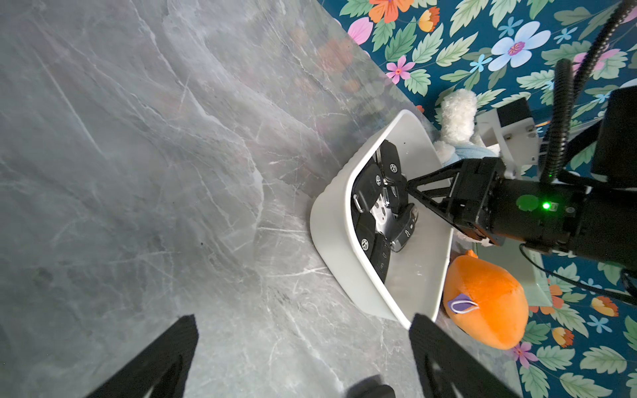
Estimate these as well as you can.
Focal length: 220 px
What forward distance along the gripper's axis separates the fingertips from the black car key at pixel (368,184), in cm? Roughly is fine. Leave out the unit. 17
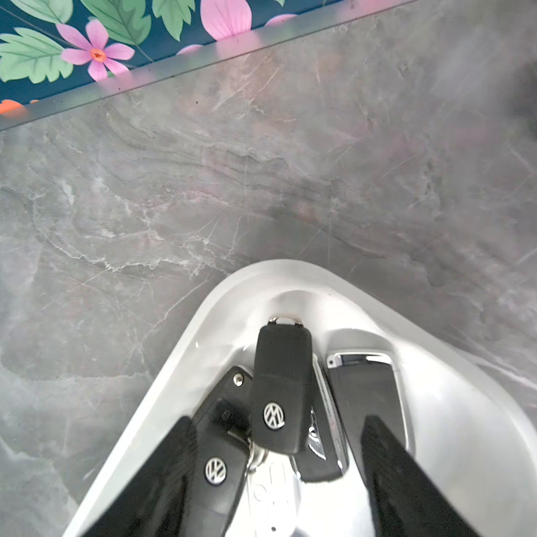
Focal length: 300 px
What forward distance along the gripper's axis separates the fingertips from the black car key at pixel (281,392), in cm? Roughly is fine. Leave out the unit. 6
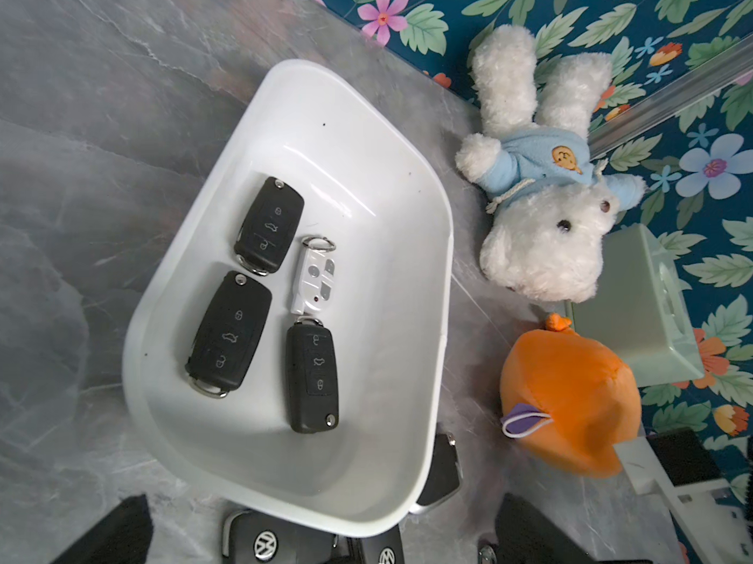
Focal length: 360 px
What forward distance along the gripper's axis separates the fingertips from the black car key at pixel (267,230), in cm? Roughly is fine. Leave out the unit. 17
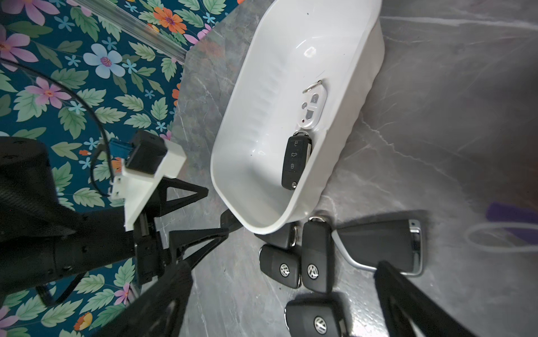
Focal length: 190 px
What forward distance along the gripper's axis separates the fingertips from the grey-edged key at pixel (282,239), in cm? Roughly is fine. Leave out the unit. 10
